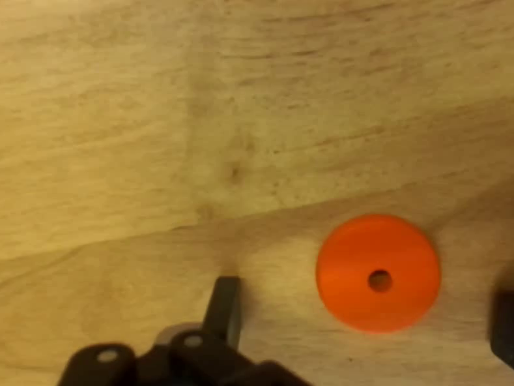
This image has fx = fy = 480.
Could you tell me whether the orange disc would fit into a gap 2 centimeters wide? True or false? Answer: False.
